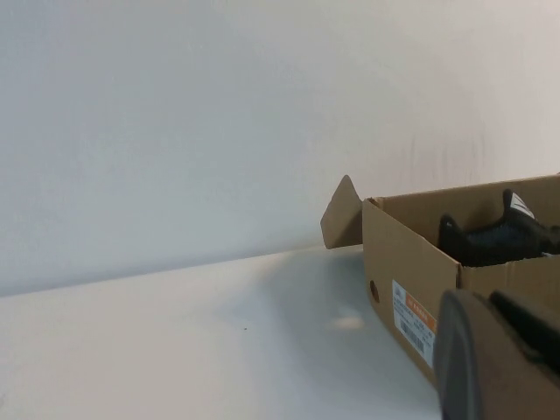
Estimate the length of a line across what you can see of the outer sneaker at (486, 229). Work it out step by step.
Physical size ≈ 10.0 cm
Edges: (439, 238), (536, 221)
Size in the image = √((536 − 439)² + (238 − 221)²) = 98 px
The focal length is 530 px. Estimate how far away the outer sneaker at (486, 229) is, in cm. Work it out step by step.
Distance from the camera = focal length × physical size / size in the image = 530 × 10.0 / 98 = 54.1 cm
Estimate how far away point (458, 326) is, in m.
0.092
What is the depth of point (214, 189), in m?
0.747
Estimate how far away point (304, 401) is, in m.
0.462
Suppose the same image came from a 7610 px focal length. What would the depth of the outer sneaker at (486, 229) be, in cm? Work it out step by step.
Distance from the camera = focal length × physical size / size in the image = 7610 × 10.0 / 98 = 776.5 cm
